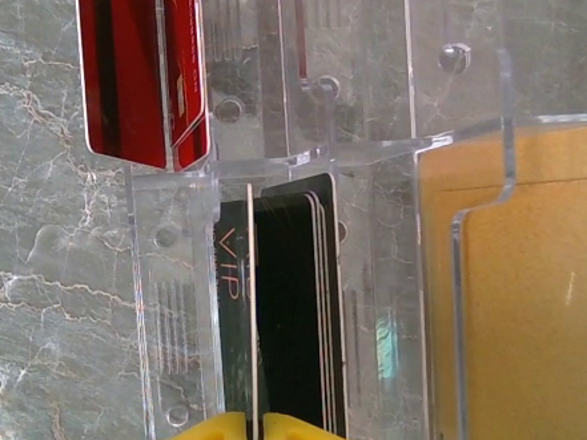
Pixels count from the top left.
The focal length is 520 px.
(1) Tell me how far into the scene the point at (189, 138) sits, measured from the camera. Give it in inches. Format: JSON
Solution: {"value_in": 5.5}
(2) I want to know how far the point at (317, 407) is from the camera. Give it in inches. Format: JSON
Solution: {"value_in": 4.1}
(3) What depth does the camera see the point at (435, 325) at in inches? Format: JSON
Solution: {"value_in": 4.3}
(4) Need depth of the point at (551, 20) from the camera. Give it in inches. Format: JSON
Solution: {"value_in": 7.6}
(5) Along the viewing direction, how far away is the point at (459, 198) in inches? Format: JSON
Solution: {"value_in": 4.1}
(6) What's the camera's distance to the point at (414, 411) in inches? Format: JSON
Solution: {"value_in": 7.2}
